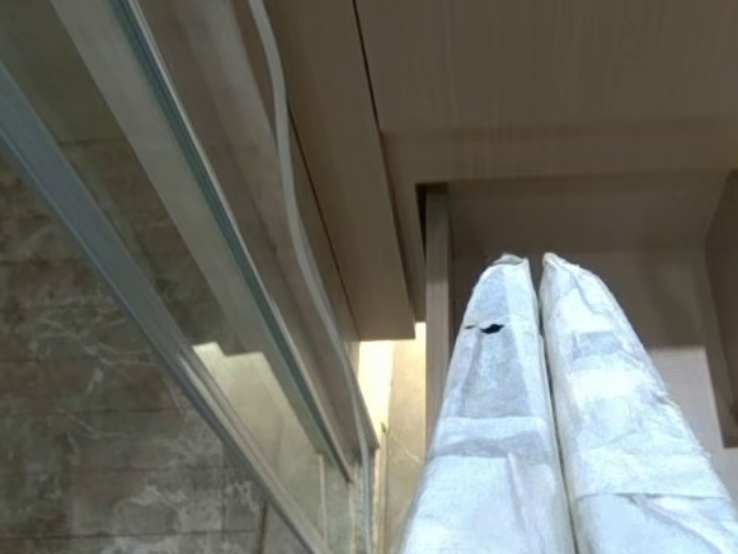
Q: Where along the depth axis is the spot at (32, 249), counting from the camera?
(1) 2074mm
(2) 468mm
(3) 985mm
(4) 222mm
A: 3
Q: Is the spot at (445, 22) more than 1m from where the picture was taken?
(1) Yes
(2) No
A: 2
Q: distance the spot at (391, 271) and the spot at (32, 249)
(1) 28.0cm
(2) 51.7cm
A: 2
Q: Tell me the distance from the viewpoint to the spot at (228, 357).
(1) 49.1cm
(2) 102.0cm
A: 1
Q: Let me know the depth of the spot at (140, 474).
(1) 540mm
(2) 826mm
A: 2
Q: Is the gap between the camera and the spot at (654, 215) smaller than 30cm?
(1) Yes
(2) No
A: 2
